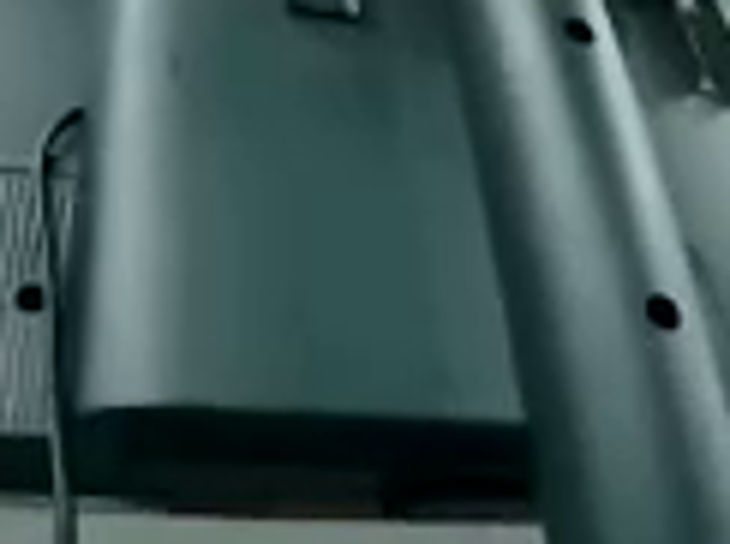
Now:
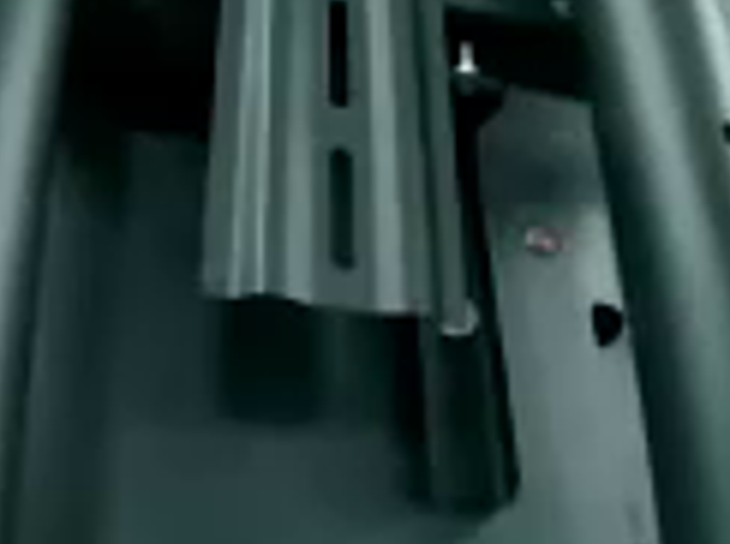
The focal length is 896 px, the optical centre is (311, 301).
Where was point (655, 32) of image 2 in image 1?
out of view
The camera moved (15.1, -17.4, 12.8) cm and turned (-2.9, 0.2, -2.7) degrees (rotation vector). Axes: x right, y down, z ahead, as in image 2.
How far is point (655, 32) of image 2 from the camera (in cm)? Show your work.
In image 1: out of view, so can't triangulate
Depth by eye ≈ 26.8 cm
